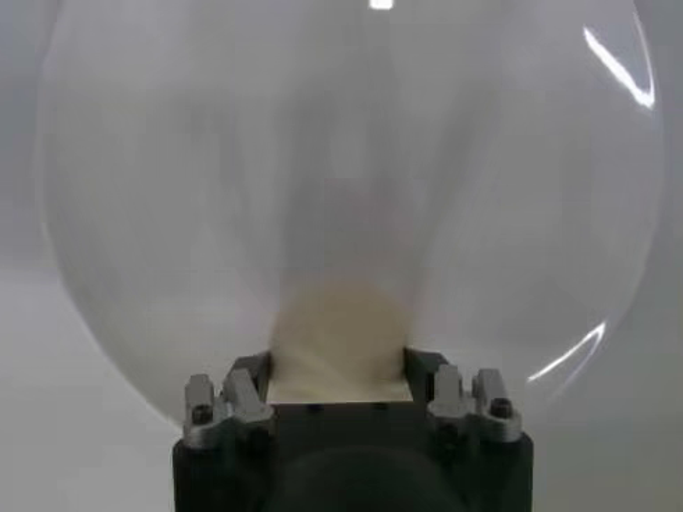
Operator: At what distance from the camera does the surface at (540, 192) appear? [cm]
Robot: 26.7
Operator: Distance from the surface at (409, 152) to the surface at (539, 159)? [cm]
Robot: 7.6
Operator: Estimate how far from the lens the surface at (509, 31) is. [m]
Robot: 0.249
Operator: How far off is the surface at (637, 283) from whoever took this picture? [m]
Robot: 0.279
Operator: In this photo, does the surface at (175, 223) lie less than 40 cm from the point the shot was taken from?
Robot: Yes.
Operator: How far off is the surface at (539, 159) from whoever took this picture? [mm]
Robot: 264
